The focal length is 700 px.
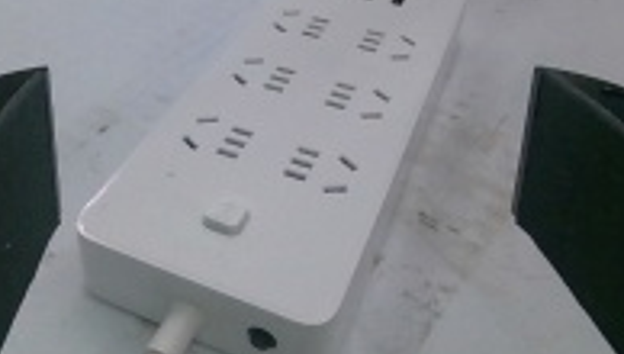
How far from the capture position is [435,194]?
0.915ft

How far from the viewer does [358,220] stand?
226 millimetres

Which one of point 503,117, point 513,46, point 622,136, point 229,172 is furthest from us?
point 513,46

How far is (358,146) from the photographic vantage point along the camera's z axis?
251mm

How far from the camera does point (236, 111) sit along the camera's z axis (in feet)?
0.852

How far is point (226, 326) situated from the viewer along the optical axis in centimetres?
21.0

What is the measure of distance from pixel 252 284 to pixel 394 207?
77 millimetres

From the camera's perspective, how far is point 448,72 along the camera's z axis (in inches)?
13.34

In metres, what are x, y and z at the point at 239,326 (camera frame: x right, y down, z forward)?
(-0.022, 0.043, 0.208)

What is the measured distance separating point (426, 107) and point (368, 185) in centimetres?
5.7

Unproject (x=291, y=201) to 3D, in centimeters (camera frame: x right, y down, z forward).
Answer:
(-0.7, 0.7, 22.9)

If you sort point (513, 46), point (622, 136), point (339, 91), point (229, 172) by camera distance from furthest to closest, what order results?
point (513, 46), point (339, 91), point (229, 172), point (622, 136)

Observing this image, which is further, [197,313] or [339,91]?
[339,91]

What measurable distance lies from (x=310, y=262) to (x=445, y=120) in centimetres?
12.7

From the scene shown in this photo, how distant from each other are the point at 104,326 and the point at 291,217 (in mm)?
70

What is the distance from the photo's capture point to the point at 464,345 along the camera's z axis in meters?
0.232

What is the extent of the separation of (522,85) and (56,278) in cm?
22.5

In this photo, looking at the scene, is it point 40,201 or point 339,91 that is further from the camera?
point 339,91

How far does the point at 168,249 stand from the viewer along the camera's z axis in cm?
21.0

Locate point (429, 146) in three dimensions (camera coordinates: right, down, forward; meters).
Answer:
(0.048, -0.013, 0.300)

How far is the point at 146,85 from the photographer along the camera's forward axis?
0.316 meters

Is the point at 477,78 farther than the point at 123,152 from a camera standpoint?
Yes

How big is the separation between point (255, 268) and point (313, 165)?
49 mm
